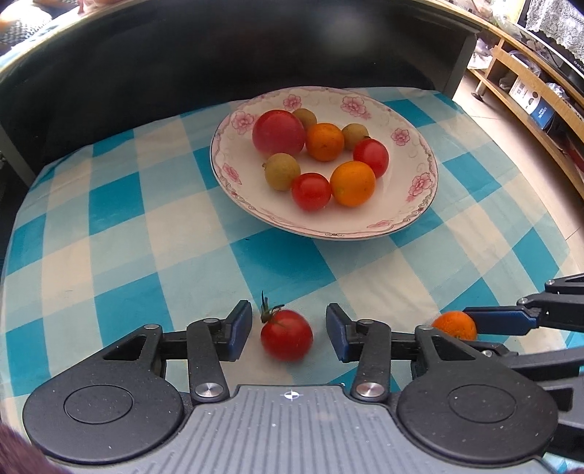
Which sits further from the lens, the small red stemmed tomato near x=286, y=334 or the blue-and-white checked cloth near x=146, y=233? Answer in a sentence.
Answer:
The blue-and-white checked cloth is the more distant one.
Which sits further from the lens, pixel x=411, y=165 or pixel x=155, y=376? Answer in a sentence.
Answer:
Pixel x=411, y=165 is the more distant one.
Which sits further from the lens, pixel x=68, y=296 or pixel x=127, y=117? Answer in a sentence.
Answer:
Pixel x=127, y=117 is the more distant one.
Which sits further from the lens, pixel x=401, y=205 or pixel x=473, y=81? Answer in a sentence.
Answer:
Pixel x=473, y=81 is the more distant one.
